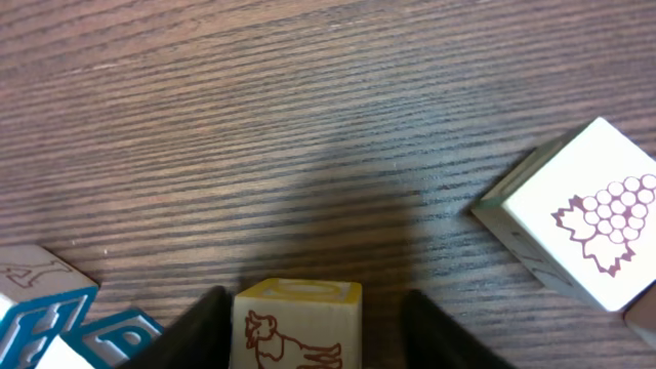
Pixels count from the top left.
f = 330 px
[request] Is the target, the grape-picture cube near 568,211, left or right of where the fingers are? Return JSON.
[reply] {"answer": "right"}
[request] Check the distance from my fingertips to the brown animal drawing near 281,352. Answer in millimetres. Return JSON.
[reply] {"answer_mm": 21}
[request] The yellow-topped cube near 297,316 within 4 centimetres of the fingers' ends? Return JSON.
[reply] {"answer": true}
